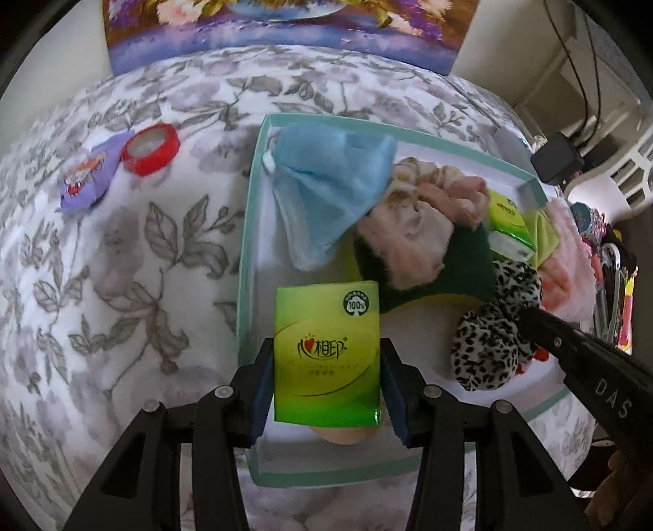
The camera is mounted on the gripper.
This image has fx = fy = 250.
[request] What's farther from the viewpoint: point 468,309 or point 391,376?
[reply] point 468,309
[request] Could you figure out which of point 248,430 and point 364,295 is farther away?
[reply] point 364,295
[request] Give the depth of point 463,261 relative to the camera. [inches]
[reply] roughly 5.3 inches
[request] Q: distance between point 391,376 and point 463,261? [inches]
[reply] roughly 3.5 inches
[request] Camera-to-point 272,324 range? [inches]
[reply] roughly 5.4 inches
